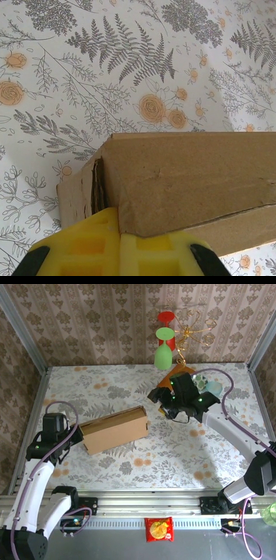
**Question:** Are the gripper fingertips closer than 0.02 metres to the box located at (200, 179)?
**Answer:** no

